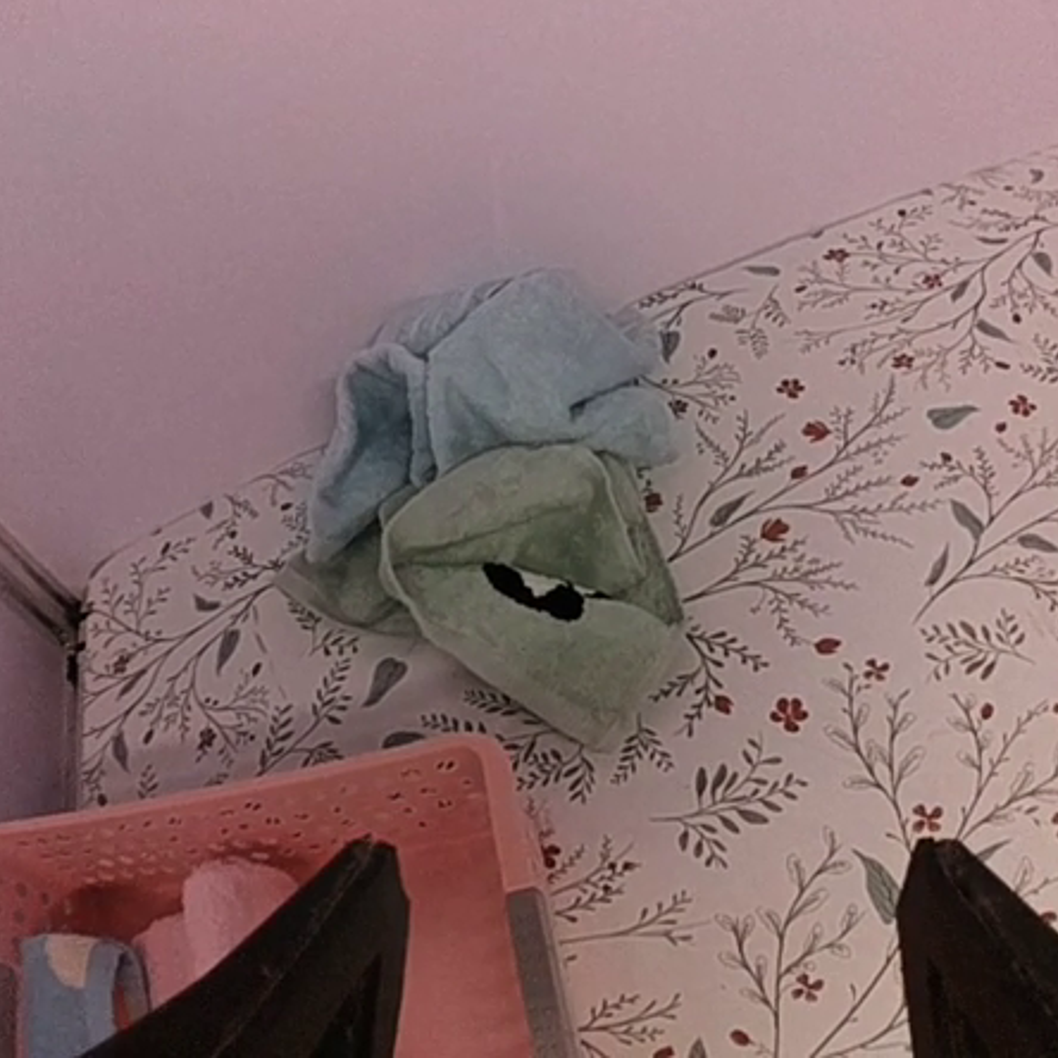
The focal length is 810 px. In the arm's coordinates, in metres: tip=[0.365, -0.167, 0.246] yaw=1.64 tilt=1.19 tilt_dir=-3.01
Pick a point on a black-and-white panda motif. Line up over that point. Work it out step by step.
Black-and-white panda motif: pixel (558, 599)
Where the gripper would land: (756, 1012)
Error right in the picture ≈ -0.077 m
Error up in the picture ≈ 0.180 m
Picture right, in the arm's axes = (cos(yaw), sin(yaw)) = (cos(1.64), sin(1.64)) = (-0.069, 0.998)
Picture up, in the arm's axes = (-sin(yaw), cos(yaw)) = (-0.998, -0.069)
Move = error right × picture right + error up × picture up = -0.077 × (-0.069, 0.998) + 0.180 × (-0.998, -0.069) = (-0.174, -0.089) m
Goal = tip + move = (0.365, -0.167) + (-0.174, -0.089) = (0.191, -0.256) m
Length of the move = √((-0.174)² + (-0.089)²) = 0.195 m
Lined up to begin with (within 0.02 m)? 0.195 ≥ 0.02, so no
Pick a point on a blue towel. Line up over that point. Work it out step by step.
Blue towel: pixel (480, 368)
Where the gripper would land: (756, 1012)
Error right in the picture ≈ -0.111 m
Error up in the picture ≈ 0.283 m
Picture right, in the arm's axes = (cos(yaw), sin(yaw)) = (cos(1.64), sin(1.64)) = (-0.069, 0.998)
Picture up, in the arm's axes = (-sin(yaw), cos(yaw)) = (-0.998, -0.069)
Move = error right × picture right + error up × picture up = -0.111 × (-0.069, 0.998) + 0.283 × (-0.998, -0.069) = (-0.275, -0.130) m
Goal = tip + move = (0.365, -0.167) + (-0.275, -0.130) = (0.090, -0.297) m
Length of the move = √((-0.275)² + (-0.130)²) = 0.304 m
Lined up to begin with (within 0.02 m)? 0.304 ≥ 0.02, so no
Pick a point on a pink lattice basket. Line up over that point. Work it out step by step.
Pink lattice basket: pixel (94, 873)
Where the gripper would land: (756, 1012)
Error right in the picture ≈ -0.325 m
Error up in the picture ≈ 0.036 m
Picture right, in the arm's axes = (cos(yaw), sin(yaw)) = (cos(1.64), sin(1.64)) = (-0.069, 0.998)
Picture up, in the arm's axes = (-sin(yaw), cos(yaw)) = (-0.998, -0.069)
Move = error right × picture right + error up × picture up = -0.325 × (-0.069, 0.998) + 0.036 × (-0.998, -0.069) = (-0.014, -0.327) m
Goal = tip + move = (0.365, -0.167) + (-0.014, -0.327) = (0.351, -0.494) m
Length of the move = √((-0.014)² + (-0.327)²) = 0.327 m
Lined up to begin with (within 0.02 m)? 0.327 ≥ 0.02, so no
